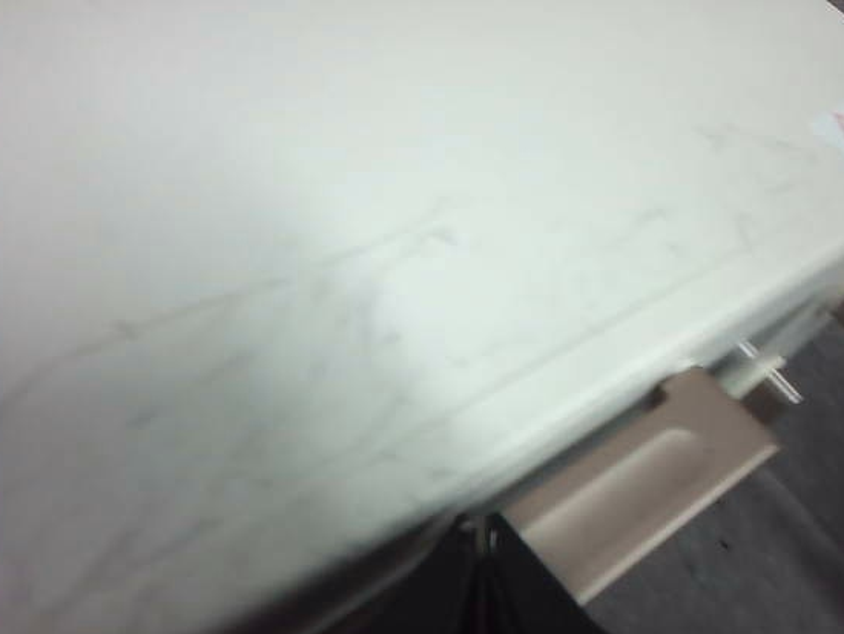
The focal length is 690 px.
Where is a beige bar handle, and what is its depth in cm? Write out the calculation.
Location: (617, 499)
Opposite edges: (608, 438), (679, 527)
Size in the image = √((679 − 608)² + (527 − 438)²) = 114 px
Real size ≈ 2.3 cm
Depth = focal length × real size / size in the image = 690 × 2.3 / 114 = 13.9 cm
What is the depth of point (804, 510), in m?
0.378
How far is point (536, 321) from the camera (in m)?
0.142
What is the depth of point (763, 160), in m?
0.182
